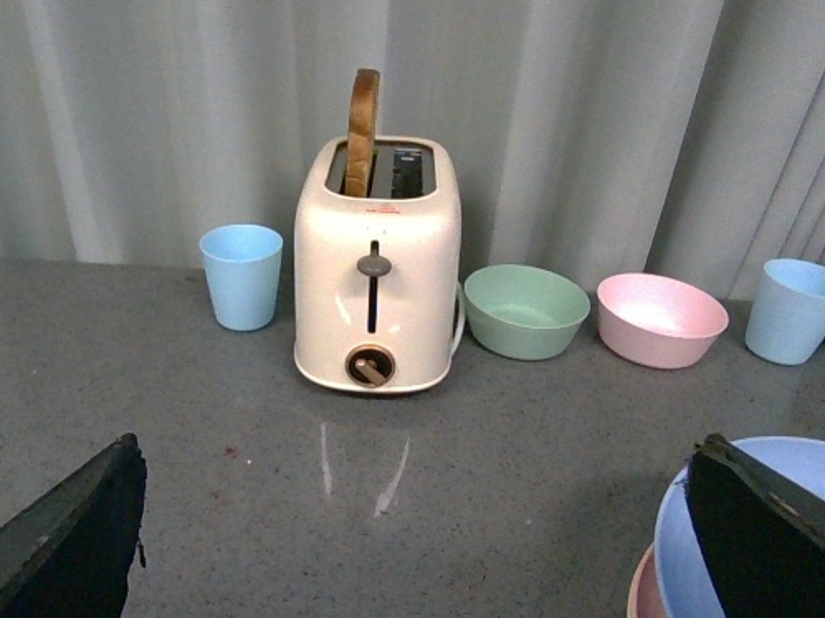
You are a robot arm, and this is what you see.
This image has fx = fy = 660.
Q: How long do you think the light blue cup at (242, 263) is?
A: 0.104 m
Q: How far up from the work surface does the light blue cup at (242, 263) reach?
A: 0.084 m
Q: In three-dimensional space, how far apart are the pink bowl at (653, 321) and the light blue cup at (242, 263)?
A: 0.417 m
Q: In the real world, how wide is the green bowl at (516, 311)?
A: 0.115 m
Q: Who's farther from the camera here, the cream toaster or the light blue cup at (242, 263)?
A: The light blue cup
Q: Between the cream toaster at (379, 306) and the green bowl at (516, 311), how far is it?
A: 0.238 m
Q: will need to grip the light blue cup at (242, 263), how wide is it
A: 0.065 m
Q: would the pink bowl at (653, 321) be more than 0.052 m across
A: Yes
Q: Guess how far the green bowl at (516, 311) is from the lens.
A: 0.682 m
